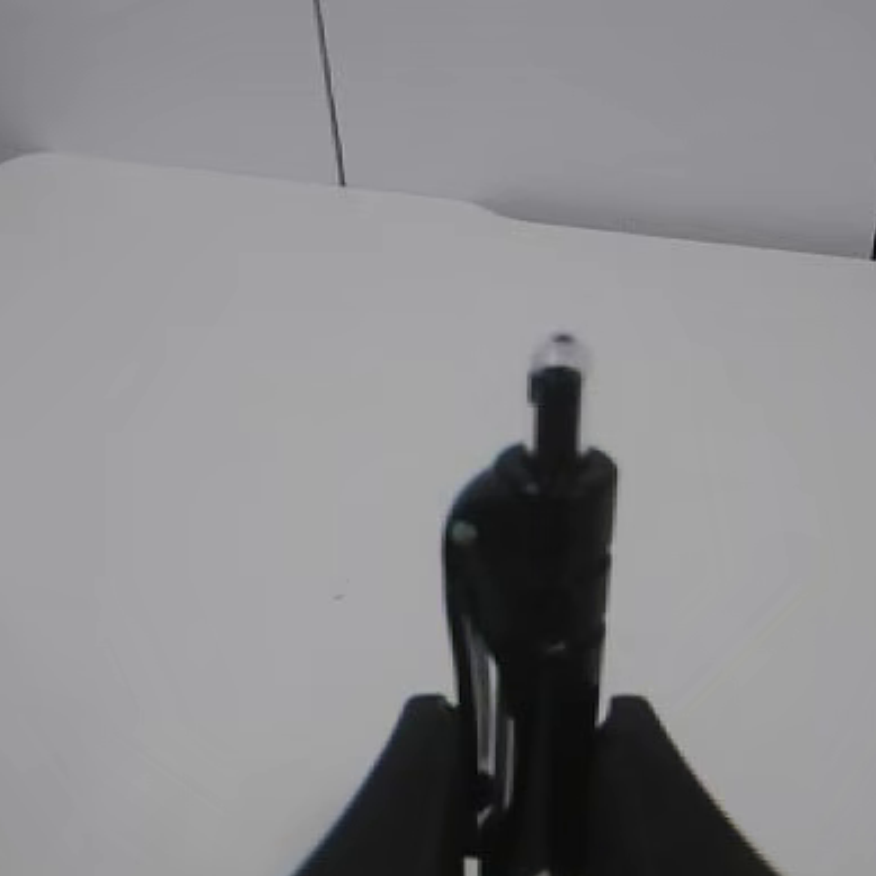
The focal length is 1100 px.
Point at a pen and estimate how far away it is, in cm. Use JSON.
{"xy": [530, 528], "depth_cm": 10.1}
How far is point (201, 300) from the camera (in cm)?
69.9
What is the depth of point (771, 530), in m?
0.503
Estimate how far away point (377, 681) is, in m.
0.434
